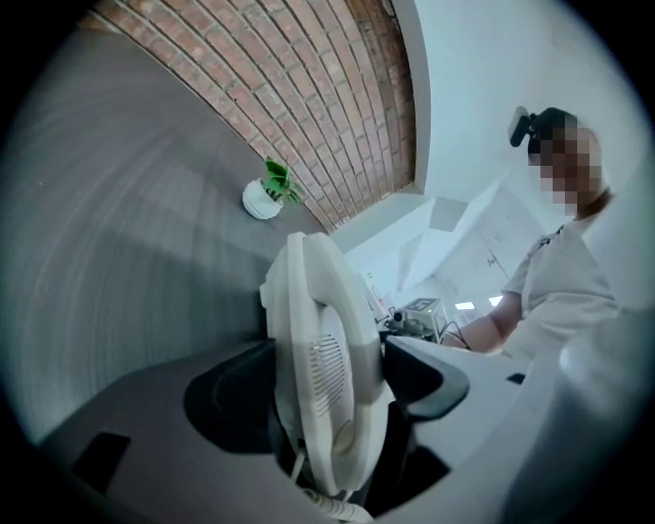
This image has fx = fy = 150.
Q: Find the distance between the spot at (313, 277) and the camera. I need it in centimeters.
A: 11.4 cm or so.
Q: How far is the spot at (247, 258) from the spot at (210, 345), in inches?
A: Roughly 4.1 in in a straight line.
